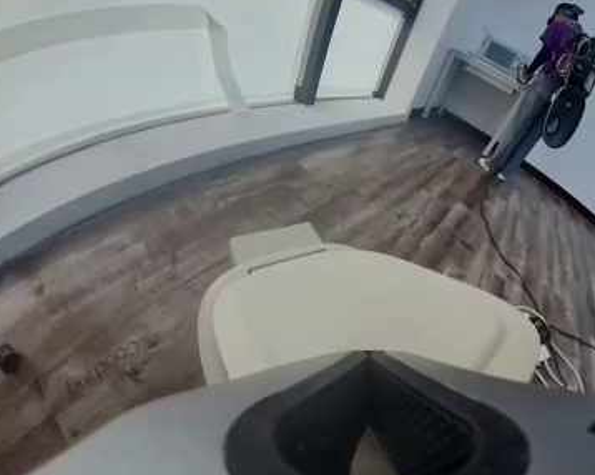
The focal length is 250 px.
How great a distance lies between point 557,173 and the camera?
174.2 cm

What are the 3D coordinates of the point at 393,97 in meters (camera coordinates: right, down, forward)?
(0.802, -1.275, 1.932)

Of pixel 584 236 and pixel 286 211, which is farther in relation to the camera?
pixel 584 236

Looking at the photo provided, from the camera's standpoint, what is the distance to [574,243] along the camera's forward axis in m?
1.191

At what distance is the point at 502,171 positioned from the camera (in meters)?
1.582

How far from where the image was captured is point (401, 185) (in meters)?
1.222

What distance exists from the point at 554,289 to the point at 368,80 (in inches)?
81.78

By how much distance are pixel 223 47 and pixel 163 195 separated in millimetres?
740

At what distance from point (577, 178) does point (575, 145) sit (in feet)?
1.275

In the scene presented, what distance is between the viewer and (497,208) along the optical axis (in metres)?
1.276

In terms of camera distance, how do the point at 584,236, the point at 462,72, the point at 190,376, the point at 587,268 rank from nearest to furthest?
1. the point at 190,376
2. the point at 587,268
3. the point at 584,236
4. the point at 462,72

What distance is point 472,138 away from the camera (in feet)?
7.367

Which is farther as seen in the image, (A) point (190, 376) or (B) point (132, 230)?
(B) point (132, 230)

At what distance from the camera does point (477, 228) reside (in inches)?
42.69

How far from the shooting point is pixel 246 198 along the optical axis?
95.5cm

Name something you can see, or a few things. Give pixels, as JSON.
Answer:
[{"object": "backpack", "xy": [585, 63]}, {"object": "closed lid", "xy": [363, 314]}]

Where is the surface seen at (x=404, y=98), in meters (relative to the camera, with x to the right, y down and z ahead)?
(0.884, -1.232, 1.860)

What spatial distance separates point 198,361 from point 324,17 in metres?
1.627
